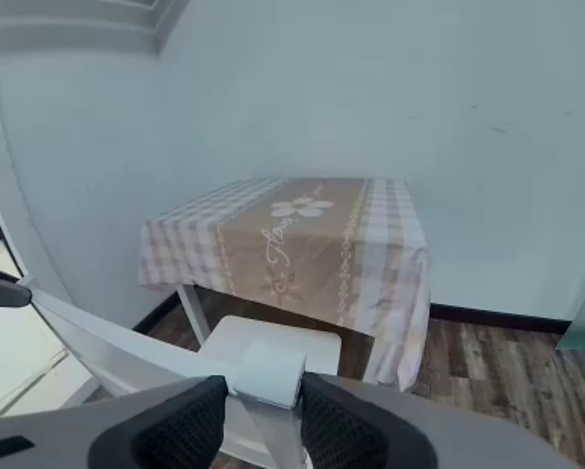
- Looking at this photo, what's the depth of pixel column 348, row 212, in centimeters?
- 57.8 cm
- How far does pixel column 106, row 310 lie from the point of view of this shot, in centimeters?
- 87.8 cm
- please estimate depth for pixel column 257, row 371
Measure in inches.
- 3.6 in
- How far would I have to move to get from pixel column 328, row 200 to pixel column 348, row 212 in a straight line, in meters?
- 0.119 m
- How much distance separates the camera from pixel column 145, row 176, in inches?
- 43.8 in
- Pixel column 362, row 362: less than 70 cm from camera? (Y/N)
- N
